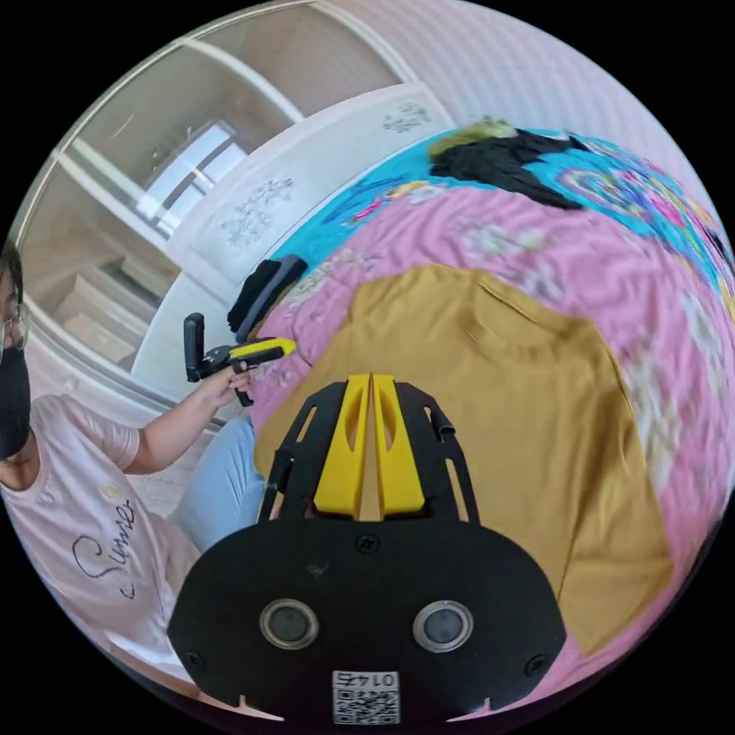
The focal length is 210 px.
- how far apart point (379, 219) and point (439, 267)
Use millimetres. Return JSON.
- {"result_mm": 421}
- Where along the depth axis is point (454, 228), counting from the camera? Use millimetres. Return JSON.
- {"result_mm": 396}
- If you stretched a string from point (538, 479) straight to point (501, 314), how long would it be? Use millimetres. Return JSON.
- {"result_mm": 231}
